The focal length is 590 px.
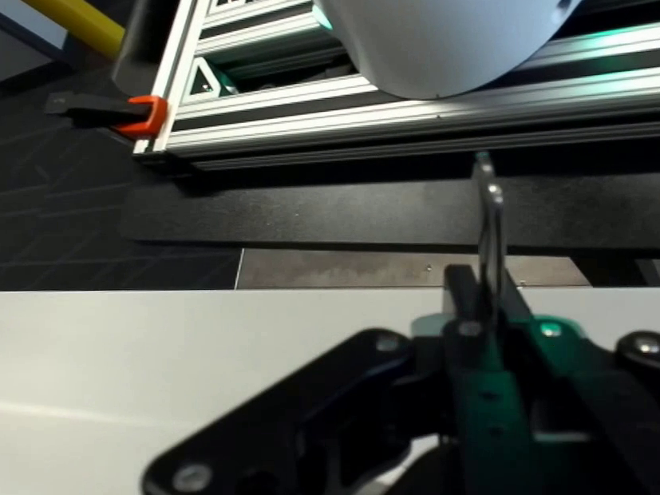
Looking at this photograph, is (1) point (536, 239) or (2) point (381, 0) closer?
(2) point (381, 0)

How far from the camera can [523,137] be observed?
0.292 metres

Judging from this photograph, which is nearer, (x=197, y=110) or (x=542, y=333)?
(x=542, y=333)

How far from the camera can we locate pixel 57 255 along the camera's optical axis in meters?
2.240

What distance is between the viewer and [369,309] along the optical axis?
11.05 inches

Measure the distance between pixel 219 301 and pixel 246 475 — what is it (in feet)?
0.851

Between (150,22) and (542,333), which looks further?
(150,22)

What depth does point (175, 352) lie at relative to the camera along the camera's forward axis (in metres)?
0.349

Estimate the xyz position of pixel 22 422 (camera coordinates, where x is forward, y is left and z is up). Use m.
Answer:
(0.413, 0.207, -0.119)

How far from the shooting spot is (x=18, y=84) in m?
2.805

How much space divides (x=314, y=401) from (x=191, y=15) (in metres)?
0.429

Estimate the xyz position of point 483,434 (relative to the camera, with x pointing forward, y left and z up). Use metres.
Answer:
(0.086, -0.023, -0.028)

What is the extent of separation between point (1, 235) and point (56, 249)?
0.439m

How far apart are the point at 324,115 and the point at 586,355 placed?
0.843ft

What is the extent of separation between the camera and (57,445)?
38.4cm

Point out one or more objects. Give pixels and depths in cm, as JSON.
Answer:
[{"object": "orange-and-black clamp", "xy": [149, 118], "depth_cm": 43.5}]

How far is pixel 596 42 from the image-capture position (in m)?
0.260

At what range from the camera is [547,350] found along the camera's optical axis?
118 millimetres
